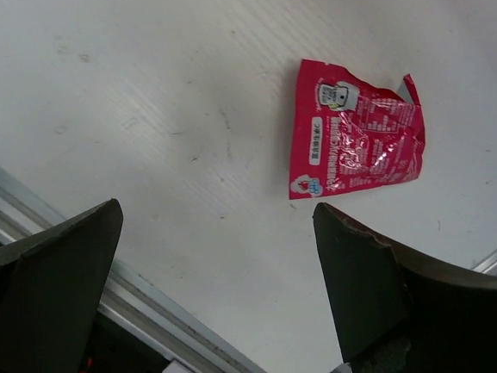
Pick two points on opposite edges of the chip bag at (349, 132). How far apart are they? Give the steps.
True size ≈ 9.0 cm
Endpoints: (293, 129), (424, 138)
Size in the image = √((424 − 293)² + (138 − 129)²) = 131 px
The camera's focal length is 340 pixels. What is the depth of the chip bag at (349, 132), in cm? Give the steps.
Depth = focal length × true size / size in the image = 340 × 9.0 / 131 = 23.4 cm
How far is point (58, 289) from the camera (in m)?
0.096
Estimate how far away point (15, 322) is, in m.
0.078
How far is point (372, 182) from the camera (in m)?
0.240
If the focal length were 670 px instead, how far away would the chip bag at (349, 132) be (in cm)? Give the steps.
Depth = focal length × true size / size in the image = 670 × 9.0 / 131 = 46.0 cm
